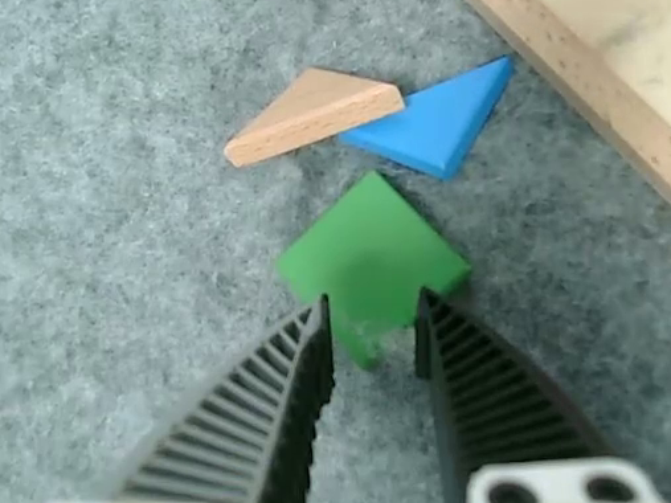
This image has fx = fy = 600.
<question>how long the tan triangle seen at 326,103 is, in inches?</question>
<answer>About 1.4in.</answer>
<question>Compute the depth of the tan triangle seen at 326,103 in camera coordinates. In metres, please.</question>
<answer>About 0.138m.</answer>
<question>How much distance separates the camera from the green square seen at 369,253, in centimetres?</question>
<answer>About 13.6cm.</answer>
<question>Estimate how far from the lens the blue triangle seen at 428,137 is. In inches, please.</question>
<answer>About 5.4in.</answer>
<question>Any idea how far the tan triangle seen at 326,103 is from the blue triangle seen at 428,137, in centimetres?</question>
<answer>About 2.5cm.</answer>
